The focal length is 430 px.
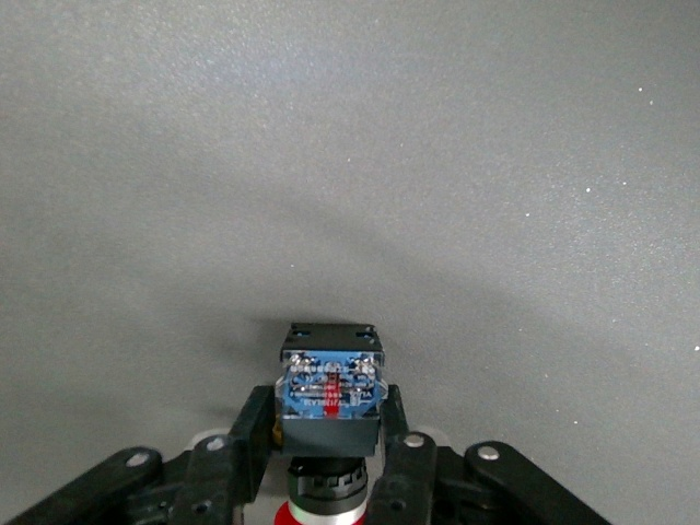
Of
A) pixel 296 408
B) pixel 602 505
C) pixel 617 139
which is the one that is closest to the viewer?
pixel 296 408

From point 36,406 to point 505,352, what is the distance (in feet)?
0.620

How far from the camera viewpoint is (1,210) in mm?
152

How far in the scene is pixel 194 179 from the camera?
0.504 feet

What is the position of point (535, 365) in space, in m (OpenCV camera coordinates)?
(0.075, 0.041, 0.174)

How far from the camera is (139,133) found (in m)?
0.150

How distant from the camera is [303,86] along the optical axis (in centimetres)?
15.0

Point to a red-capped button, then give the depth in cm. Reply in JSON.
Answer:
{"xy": [323, 488], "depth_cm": 14.2}

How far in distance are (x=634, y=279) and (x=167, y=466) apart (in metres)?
0.180

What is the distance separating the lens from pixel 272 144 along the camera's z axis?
15.3 centimetres

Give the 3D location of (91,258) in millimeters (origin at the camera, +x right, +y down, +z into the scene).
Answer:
(-98, -3, 157)

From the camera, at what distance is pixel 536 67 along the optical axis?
0.500 feet

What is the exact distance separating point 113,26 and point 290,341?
0.123 metres

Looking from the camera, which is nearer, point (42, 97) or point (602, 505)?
point (42, 97)

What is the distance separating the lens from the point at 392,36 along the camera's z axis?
14.8cm

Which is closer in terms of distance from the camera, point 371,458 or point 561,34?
point 561,34

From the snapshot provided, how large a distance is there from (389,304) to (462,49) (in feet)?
0.317

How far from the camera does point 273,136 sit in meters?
0.152
